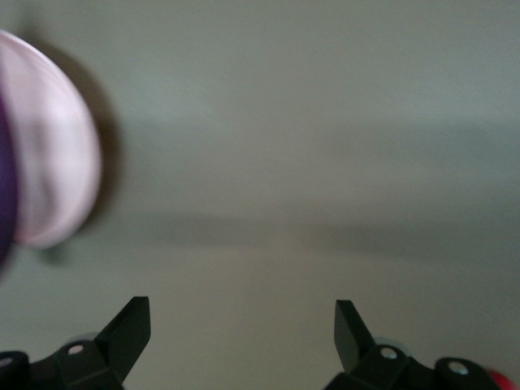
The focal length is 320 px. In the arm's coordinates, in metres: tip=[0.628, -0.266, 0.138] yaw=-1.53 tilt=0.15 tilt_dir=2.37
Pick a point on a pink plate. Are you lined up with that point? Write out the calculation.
Pink plate: at (54, 136)
Where the gripper would land: (267, 236)
Gap right in the picture ≈ -0.199 m
Gap up in the picture ≈ 0.098 m
Picture right, in the arm's axes = (cos(yaw), sin(yaw)) = (cos(-1.53), sin(-1.53)) = (0.041, -0.999)
Picture up, in the arm's axes = (-sin(yaw), cos(yaw)) = (0.999, 0.041)
Move = gap right × picture right + gap up × picture up = -0.199 × (0.041, -0.999) + 0.098 × (0.999, 0.041) = (0.090, 0.203) m
New position = tip + move = (0.628, -0.266) + (0.090, 0.203) = (0.718, -0.063) m
Length of the move = √(0.090² + 0.203²) = 0.222 m
Lined up (within 0.02 m)? 0.222 ≥ 0.02, so no
